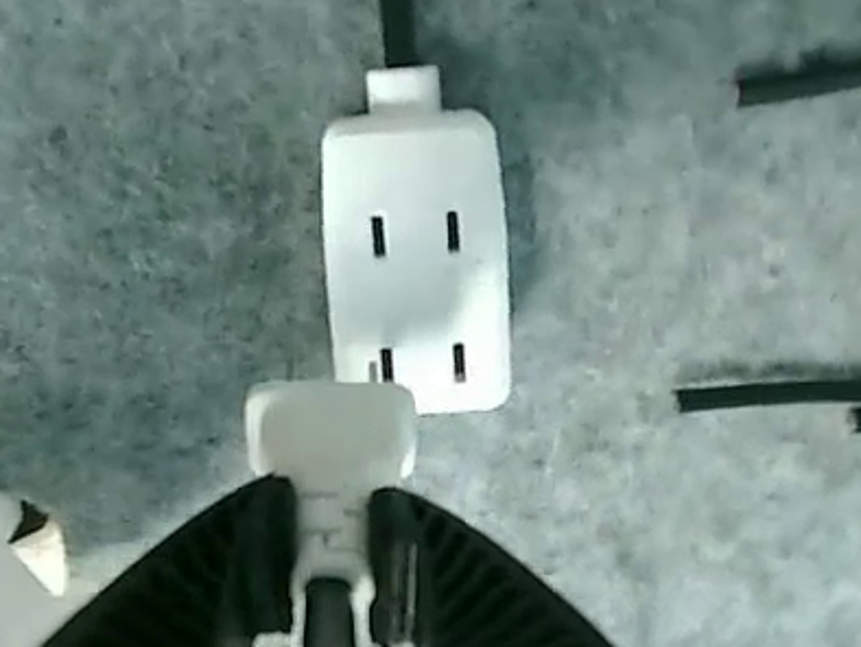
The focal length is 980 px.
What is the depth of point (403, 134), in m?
0.159
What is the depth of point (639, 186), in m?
0.177
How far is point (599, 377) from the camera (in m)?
0.191
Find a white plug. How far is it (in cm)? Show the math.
Position in the image: (409, 171)
Opposite edges: (404, 67), (426, 412)
Size in the image = sqrt((426 - 404)^2 + (412 - 67)^2) = 346 px
Physical size ≈ 5.9 cm
Depth = focal length * physical size / size in the image = 980 * 5.9 / 346 = 16.7 cm
